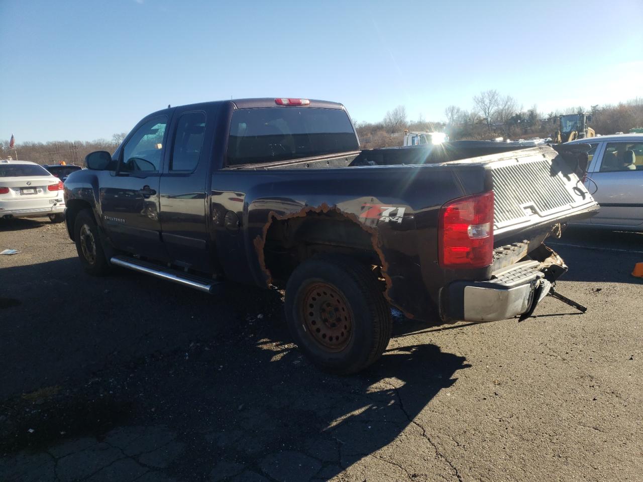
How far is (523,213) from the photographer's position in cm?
340

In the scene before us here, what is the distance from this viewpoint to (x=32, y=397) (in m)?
3.60

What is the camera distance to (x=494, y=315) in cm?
296

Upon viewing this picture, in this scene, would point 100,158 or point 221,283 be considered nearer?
point 221,283

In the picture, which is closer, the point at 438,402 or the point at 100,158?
the point at 438,402

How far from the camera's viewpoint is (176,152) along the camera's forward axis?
4934 mm

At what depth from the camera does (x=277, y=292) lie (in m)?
5.75

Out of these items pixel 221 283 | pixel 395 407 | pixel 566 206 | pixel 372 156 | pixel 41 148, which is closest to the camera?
pixel 395 407

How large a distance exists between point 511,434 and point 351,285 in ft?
4.44

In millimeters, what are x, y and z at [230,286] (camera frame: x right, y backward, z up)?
(-1044, -5504, -526)

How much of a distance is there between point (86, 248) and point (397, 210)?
17.3 ft

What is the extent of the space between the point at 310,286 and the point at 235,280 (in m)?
1.04

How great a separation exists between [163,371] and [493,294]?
2685mm

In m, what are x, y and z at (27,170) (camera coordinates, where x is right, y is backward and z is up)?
(-7.28, -11.90, 1.75)

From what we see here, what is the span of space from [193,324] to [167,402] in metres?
1.50

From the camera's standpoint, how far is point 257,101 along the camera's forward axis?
4.87 metres

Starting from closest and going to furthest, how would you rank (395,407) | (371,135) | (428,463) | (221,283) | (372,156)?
(428,463) → (395,407) → (221,283) → (372,156) → (371,135)

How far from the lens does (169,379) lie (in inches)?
151

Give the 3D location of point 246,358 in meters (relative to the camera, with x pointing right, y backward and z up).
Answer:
(-0.64, -4.11, -1.01)

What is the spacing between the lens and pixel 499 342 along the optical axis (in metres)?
4.18

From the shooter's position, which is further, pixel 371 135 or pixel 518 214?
pixel 371 135

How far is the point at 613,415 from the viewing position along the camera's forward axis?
119 inches

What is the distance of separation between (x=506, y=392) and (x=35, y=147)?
7738cm
